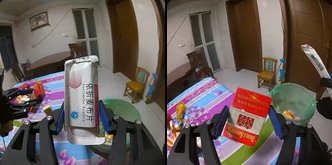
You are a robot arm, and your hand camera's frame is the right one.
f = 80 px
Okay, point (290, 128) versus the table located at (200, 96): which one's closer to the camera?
Point (290, 128)
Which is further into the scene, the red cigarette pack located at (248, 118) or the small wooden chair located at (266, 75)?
The small wooden chair
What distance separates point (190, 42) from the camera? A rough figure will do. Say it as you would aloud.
One hundred thirty-seven centimetres
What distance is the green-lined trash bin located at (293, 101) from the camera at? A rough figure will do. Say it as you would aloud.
Forty-one centimetres
